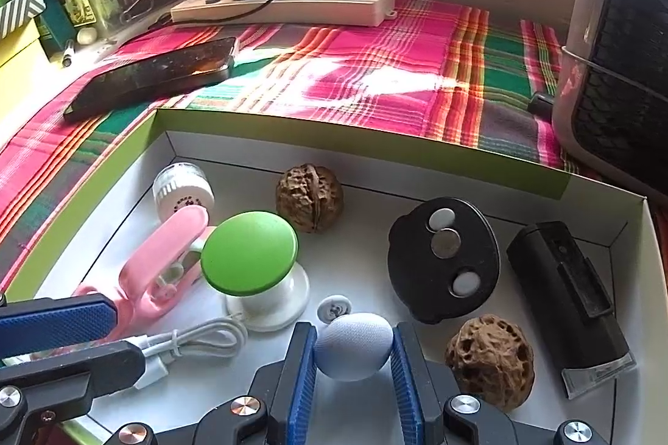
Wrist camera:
<question>how wide would u say the little grey egg is
I need it in centimeters. Round it. Just the number.</question>
<answer>2</answer>
<question>In this picture, how far from the camera is the big white box in centimeters? Round it. Just the number.</question>
<answer>11</answer>
<question>What distance separates the green button from the camera in centimeters? Round it. Just the number.</question>
<answer>12</answer>
<question>Kindly provide the distance between the little grey egg near column 354, row 346 and the big white box near column 651, row 269. I need it in centimeters. Round it. Just the number.</question>
<answer>11</answer>
